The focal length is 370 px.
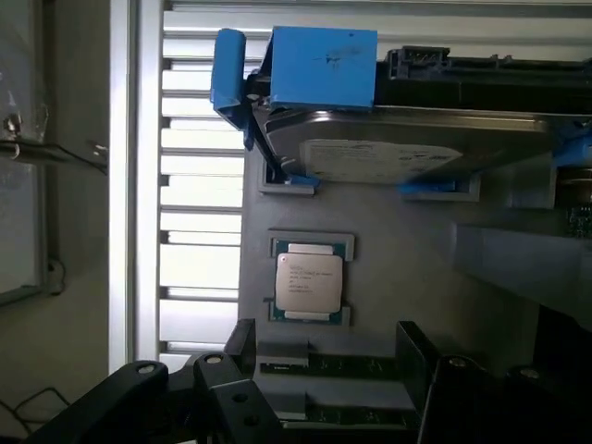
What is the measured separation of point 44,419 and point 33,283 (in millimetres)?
479

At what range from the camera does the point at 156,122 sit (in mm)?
252

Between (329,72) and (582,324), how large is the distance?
11.7cm

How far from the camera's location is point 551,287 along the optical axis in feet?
0.45

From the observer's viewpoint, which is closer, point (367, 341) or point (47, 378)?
point (367, 341)

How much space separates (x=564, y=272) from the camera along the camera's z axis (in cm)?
13.0

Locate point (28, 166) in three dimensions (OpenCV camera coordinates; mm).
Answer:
(-716, -159, 966)

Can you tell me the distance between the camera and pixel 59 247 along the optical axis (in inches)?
43.25

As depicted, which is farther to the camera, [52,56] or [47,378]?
[47,378]

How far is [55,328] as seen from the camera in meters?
1.11

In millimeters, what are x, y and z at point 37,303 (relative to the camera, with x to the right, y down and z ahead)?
(-796, 240, 1112)

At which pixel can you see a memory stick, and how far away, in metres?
(323, 367), 0.232 metres

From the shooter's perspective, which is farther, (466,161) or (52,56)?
(52,56)

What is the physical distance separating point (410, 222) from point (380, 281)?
4.4cm

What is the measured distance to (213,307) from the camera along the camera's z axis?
258 mm

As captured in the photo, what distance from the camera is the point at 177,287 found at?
25.9 cm

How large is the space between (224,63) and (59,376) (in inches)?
53.68

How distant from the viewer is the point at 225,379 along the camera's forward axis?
90mm

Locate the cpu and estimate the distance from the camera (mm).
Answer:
(310, 280), 234 mm
